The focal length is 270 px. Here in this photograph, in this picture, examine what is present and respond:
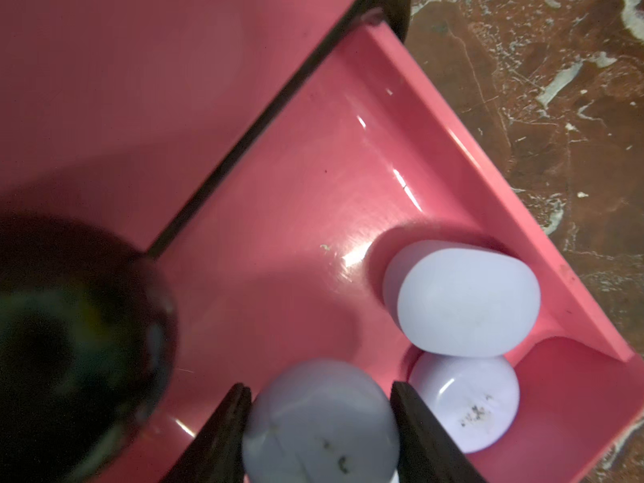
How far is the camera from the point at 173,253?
0.109 m

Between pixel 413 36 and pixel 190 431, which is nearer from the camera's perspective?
pixel 190 431

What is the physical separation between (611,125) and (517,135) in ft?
0.176

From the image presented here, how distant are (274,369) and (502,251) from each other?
11.1 centimetres

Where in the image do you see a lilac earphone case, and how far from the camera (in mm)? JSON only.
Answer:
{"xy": [321, 430], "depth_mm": 76}

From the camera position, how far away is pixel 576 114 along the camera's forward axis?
0.168m

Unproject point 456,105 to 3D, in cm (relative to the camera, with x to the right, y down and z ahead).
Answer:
(8.8, -8.3, 17.7)

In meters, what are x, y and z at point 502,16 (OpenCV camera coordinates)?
(0.117, -0.137, 0.176)

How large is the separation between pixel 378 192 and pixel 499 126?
116 mm

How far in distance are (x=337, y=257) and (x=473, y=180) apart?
0.190ft

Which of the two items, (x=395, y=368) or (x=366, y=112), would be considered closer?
(x=366, y=112)

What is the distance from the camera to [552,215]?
0.549ft

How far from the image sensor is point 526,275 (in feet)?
0.337

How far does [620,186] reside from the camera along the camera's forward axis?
16.4 cm

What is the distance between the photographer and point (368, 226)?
118 mm

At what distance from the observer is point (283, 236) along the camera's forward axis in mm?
114

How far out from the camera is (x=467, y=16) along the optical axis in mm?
178

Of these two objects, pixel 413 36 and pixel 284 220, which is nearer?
pixel 284 220
